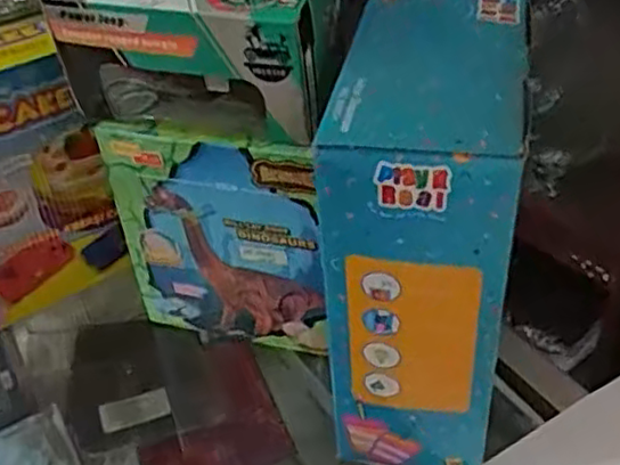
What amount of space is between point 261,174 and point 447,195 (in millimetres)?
139

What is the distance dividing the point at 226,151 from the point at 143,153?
0.167 ft

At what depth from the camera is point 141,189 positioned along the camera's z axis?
442mm

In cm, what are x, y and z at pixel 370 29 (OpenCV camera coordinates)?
(2.9, -9.7, 35.8)

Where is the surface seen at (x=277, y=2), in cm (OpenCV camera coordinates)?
(-1.5, -10.6, 34.5)

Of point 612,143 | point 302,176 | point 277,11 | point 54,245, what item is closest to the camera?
point 277,11

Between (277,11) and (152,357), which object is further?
(152,357)

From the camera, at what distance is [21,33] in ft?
1.500

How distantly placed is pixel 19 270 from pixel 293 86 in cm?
25.7

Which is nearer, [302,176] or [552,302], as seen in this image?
[302,176]

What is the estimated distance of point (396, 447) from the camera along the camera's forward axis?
0.411m

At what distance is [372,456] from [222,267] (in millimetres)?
142

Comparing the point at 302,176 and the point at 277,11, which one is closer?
the point at 277,11

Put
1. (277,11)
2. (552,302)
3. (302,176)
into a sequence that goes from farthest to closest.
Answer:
1. (552,302)
2. (302,176)
3. (277,11)

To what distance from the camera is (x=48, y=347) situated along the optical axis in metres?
0.745

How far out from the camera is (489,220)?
0.980 ft

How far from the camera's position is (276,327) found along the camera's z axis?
486 millimetres

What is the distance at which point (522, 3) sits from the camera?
1.233 feet

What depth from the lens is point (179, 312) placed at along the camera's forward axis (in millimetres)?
505

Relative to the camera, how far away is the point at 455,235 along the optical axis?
0.307 metres

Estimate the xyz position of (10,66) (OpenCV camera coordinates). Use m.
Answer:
(-0.173, -0.096, 0.440)

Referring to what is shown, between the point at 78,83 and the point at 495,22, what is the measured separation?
0.745 ft

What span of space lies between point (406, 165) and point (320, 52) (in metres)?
0.112
